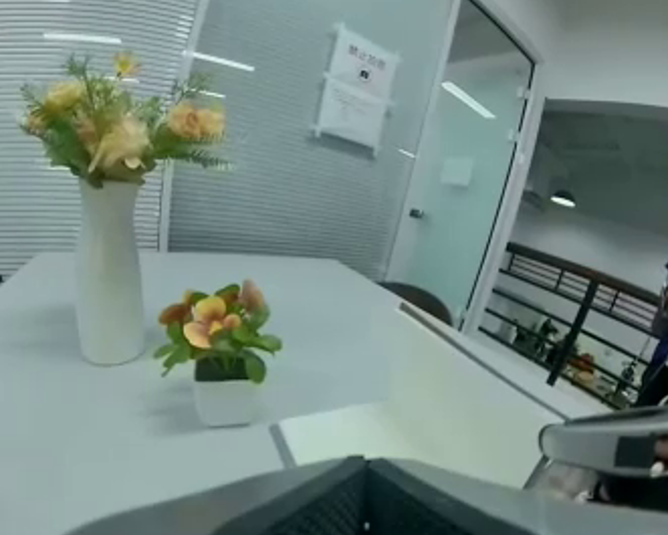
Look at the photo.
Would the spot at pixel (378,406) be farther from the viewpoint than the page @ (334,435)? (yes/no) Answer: Yes.
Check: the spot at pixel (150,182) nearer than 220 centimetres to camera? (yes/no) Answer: Yes.
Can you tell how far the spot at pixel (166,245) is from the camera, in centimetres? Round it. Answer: ~106 centimetres.
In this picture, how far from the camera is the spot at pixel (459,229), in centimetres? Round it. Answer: ~226 centimetres.
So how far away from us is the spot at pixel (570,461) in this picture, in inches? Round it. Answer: ~5 inches.
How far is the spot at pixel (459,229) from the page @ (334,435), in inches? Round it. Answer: ~88 inches.
